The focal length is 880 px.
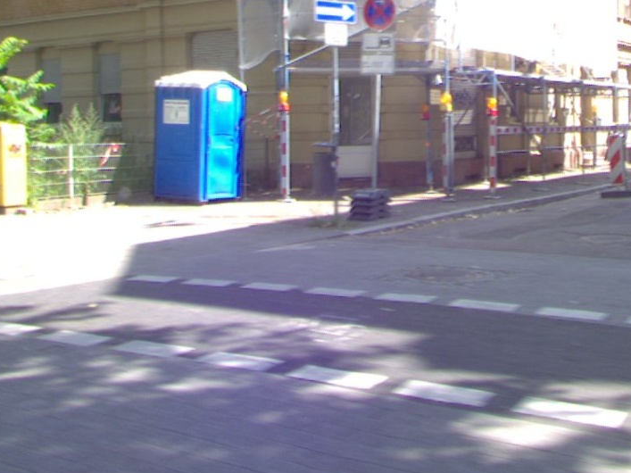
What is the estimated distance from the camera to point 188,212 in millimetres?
14306

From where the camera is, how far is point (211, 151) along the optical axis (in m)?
15.5

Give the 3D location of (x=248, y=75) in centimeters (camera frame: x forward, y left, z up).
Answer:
(1907, 143, 338)

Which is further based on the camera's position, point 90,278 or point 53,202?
point 53,202

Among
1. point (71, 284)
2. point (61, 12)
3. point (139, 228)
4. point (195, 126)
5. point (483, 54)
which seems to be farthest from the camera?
point (61, 12)

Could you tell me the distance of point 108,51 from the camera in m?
22.2

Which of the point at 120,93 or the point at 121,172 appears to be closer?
the point at 121,172

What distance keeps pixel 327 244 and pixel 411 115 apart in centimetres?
841

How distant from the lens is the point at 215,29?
1967cm

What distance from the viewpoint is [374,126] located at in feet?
63.5

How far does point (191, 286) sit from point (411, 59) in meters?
11.9

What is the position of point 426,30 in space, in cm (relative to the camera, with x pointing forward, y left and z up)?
(1788, -233, 412)

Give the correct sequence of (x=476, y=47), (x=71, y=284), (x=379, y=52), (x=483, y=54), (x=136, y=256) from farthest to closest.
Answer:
(x=483, y=54) → (x=476, y=47) → (x=379, y=52) → (x=136, y=256) → (x=71, y=284)

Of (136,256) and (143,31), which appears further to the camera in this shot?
(143,31)

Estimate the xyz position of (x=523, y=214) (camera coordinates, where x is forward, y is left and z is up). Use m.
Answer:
(15.81, -3.82, 0.38)

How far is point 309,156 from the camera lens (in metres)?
19.0

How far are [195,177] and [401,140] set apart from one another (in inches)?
216

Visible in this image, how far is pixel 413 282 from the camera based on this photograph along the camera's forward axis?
7.99 metres

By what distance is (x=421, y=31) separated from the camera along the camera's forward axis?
62.0ft

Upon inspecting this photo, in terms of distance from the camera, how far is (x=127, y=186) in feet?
52.5

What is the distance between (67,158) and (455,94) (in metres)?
9.30

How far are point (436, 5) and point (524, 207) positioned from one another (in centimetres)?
421

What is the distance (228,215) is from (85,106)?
32.7ft
